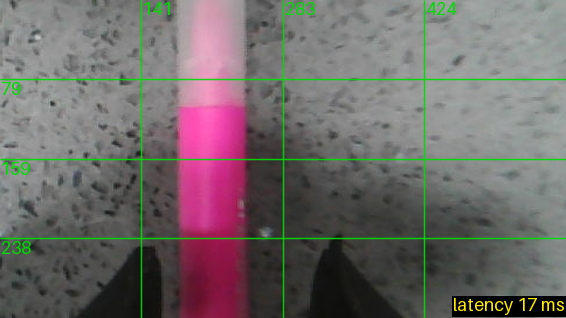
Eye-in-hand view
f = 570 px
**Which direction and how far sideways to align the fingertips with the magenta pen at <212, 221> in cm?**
left 0.6 centimeters

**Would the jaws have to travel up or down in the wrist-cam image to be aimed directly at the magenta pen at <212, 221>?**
up

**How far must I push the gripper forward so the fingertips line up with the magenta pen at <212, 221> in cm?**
0.5 centimeters

